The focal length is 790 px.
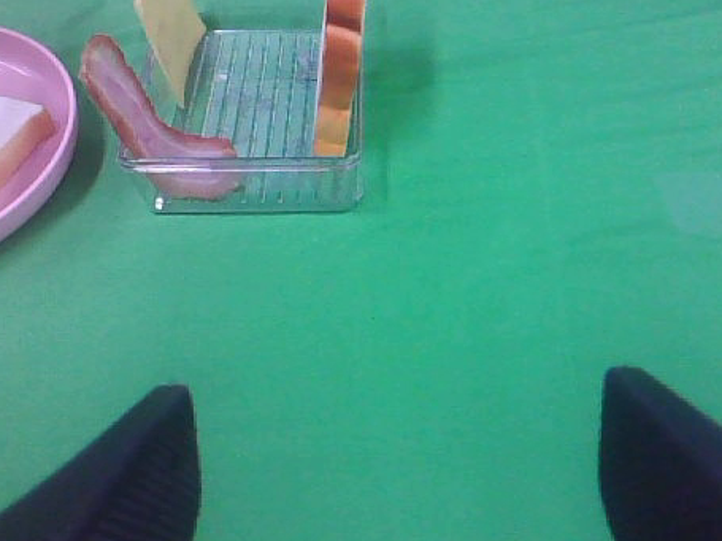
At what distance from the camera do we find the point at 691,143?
484 mm

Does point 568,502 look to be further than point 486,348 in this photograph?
No

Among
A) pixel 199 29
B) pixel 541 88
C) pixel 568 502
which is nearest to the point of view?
pixel 568 502

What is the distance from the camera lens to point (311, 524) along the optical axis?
356 mm

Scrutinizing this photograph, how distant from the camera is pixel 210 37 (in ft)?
1.839

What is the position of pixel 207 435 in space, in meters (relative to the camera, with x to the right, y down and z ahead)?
(-0.072, 0.077, 0.382)

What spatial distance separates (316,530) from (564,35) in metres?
0.378

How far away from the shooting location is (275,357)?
1.328ft

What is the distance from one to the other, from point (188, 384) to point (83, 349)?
0.059m

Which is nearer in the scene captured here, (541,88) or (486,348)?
(486,348)

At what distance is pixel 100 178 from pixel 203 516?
221mm

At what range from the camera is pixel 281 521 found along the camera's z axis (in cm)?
35.7

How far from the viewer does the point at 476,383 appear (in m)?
0.393

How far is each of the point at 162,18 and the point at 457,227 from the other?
0.230 metres

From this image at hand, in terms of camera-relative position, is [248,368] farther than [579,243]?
No

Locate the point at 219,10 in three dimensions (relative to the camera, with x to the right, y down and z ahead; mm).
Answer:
(-104, -191, 578)

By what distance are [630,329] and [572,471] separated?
86mm

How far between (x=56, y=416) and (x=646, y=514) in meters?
0.341

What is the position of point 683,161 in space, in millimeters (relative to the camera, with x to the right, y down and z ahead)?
(196, -67, 476)

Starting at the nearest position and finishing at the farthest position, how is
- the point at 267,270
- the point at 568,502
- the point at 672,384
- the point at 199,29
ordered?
the point at 568,502
the point at 672,384
the point at 267,270
the point at 199,29

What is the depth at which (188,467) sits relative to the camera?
0.115 meters

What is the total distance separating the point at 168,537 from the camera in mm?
108

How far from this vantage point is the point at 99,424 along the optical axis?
387 millimetres
